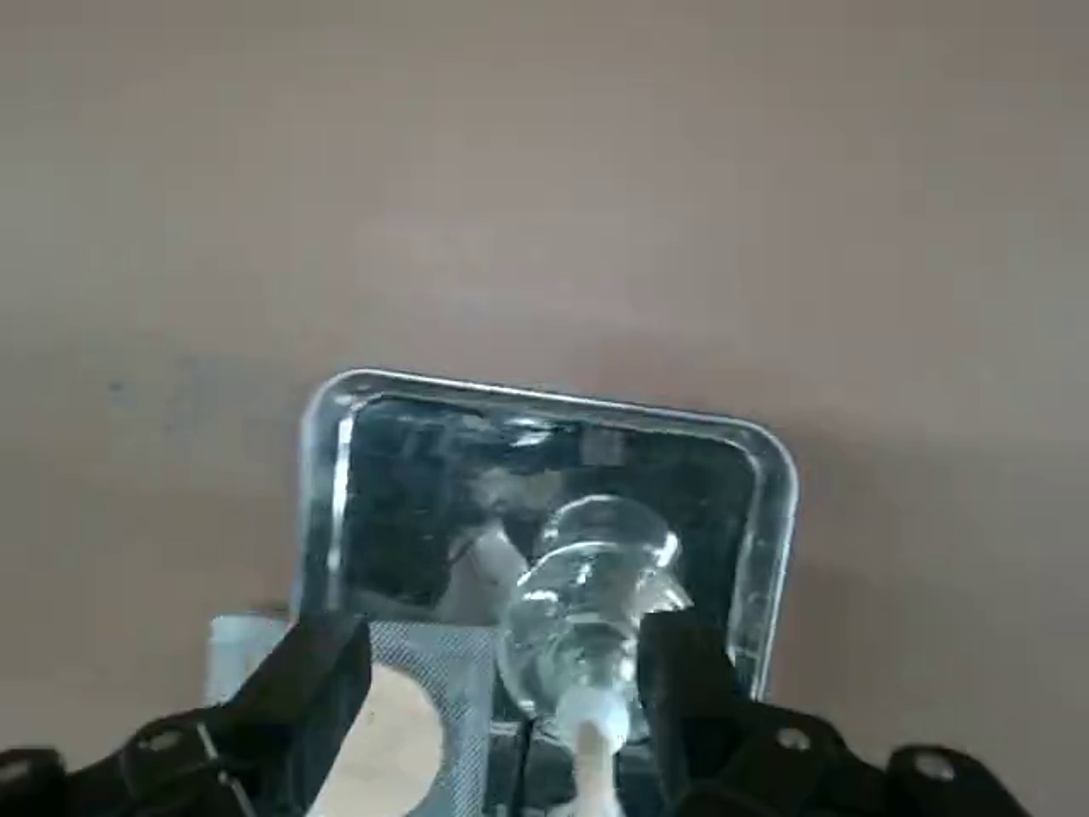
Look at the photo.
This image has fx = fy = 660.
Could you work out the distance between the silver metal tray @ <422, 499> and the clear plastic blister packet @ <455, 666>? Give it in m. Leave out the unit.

0.078

